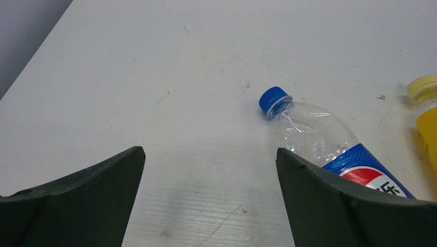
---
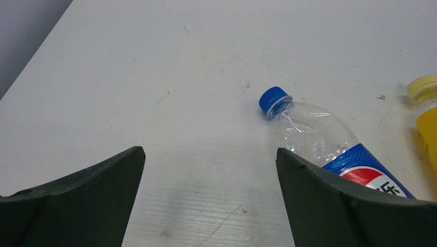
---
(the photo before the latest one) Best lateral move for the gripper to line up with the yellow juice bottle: right.
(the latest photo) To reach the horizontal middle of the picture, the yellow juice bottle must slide left.
